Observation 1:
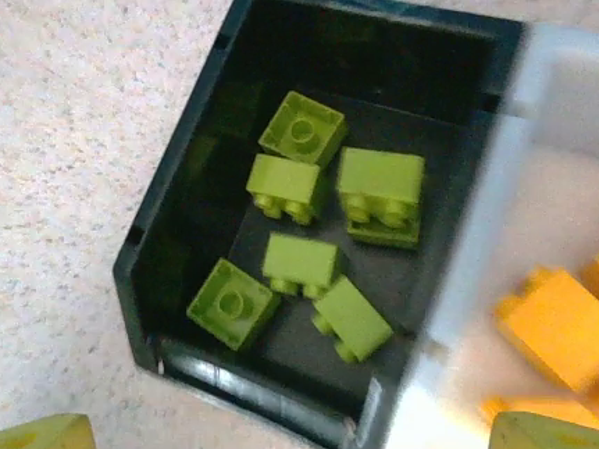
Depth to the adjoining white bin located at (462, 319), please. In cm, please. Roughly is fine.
18 cm.
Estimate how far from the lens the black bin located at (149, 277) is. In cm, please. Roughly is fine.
23 cm.
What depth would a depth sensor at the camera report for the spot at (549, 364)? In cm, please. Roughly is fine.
21 cm.
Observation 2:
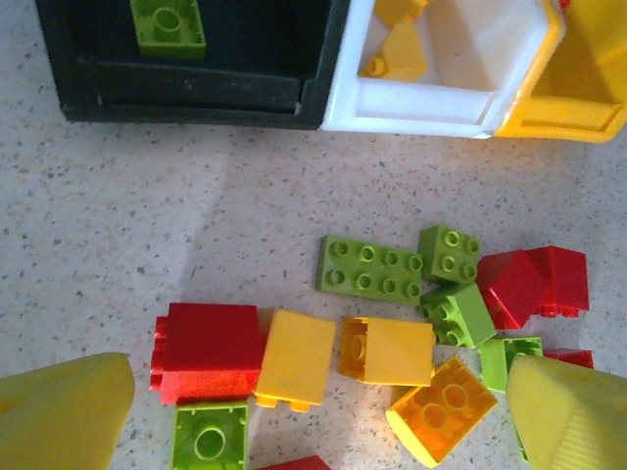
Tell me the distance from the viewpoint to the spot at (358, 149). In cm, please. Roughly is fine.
24 cm.
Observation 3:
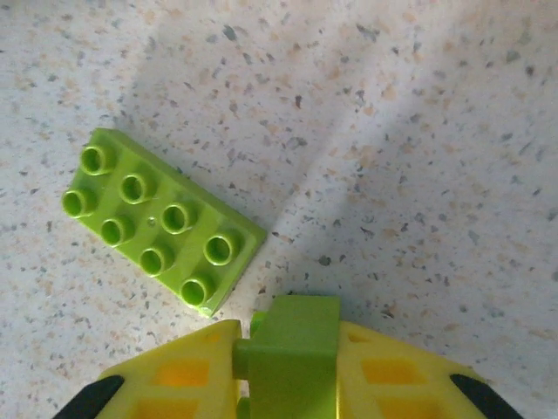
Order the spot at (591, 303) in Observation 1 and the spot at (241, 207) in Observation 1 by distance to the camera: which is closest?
The spot at (591, 303) in Observation 1.
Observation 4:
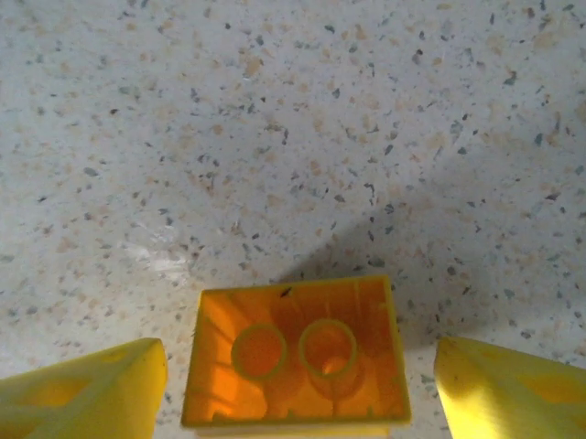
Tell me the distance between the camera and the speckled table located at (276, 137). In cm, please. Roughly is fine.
10 cm.
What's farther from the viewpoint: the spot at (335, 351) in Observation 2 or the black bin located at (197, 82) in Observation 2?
The spot at (335, 351) in Observation 2.
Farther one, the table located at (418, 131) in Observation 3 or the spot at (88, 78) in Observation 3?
The spot at (88, 78) in Observation 3.
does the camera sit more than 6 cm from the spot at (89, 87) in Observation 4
Yep.
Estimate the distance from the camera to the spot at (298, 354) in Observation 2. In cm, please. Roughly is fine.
17 cm.
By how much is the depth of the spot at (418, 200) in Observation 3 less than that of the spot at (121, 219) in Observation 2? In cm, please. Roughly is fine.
9 cm.
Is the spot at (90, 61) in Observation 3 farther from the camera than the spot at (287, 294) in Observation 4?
Yep.
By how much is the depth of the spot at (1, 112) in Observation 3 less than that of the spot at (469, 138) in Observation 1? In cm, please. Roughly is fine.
7 cm.
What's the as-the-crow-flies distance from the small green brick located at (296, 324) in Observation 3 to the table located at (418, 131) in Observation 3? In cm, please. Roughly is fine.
6 cm.
